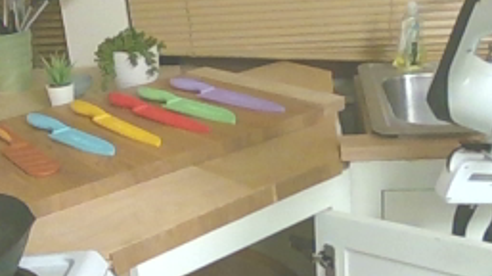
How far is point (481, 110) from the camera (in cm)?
102.7
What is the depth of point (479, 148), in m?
1.137
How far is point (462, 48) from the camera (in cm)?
97.5
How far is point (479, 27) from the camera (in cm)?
92.7
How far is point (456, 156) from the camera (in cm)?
113.2
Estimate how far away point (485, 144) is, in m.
1.139
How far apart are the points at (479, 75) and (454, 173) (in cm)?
16.7
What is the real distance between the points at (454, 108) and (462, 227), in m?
0.238
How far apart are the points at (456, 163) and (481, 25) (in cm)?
26.7
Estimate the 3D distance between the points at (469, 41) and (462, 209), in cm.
32.6
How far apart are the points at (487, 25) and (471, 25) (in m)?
0.025
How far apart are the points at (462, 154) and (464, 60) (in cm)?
19.0
